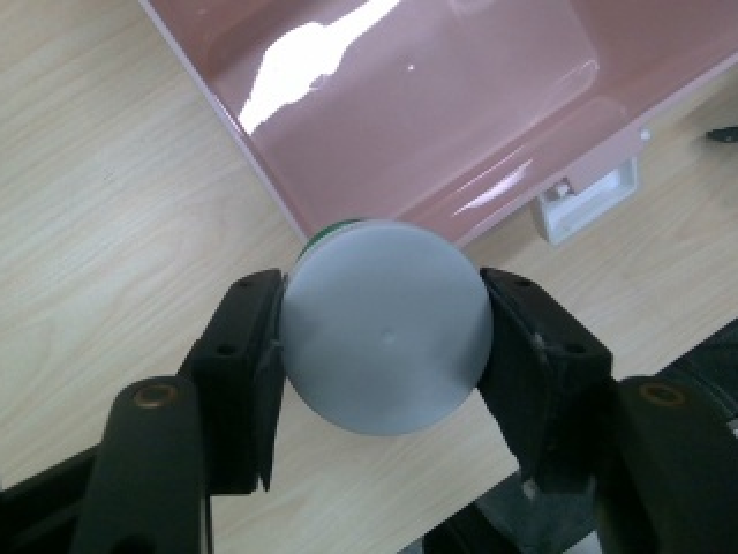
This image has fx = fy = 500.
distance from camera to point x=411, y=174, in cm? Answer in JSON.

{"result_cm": 30.4}

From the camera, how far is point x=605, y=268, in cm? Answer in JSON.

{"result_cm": 33.5}

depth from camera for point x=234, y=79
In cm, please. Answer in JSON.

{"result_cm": 27.9}

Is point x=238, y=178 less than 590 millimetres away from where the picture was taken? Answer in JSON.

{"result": true}

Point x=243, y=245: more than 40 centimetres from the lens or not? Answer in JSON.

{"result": false}

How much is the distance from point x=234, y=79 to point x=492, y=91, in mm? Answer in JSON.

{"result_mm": 152}

